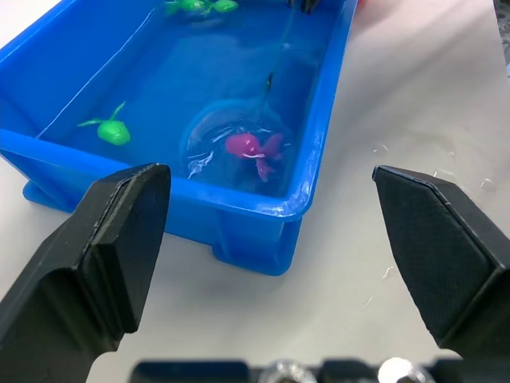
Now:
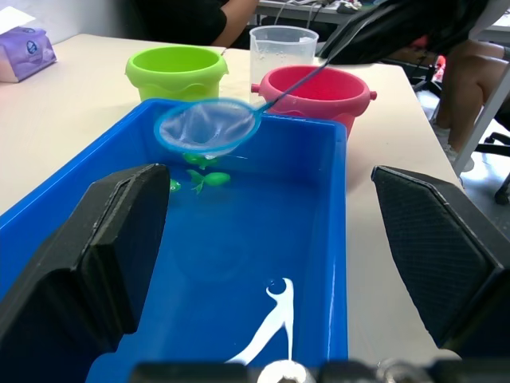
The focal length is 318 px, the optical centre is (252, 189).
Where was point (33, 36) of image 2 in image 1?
out of view
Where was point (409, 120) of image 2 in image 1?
out of view
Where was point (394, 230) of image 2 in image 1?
on the gripper
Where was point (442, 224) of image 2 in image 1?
on the gripper
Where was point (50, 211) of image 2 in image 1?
[94, 52]
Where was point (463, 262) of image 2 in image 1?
on the gripper
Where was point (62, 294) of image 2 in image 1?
on the gripper
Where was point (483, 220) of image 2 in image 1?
on the gripper
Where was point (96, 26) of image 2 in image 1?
out of view
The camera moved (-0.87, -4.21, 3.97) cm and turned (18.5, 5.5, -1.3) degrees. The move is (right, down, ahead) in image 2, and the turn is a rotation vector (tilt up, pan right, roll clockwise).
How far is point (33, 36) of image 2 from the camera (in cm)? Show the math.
Match in image 1: out of view, so can't triangulate
Depth ≈ 58.0 cm
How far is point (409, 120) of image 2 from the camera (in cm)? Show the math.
Match in image 1: out of view, so can't triangulate
Depth ≈ 48.9 cm
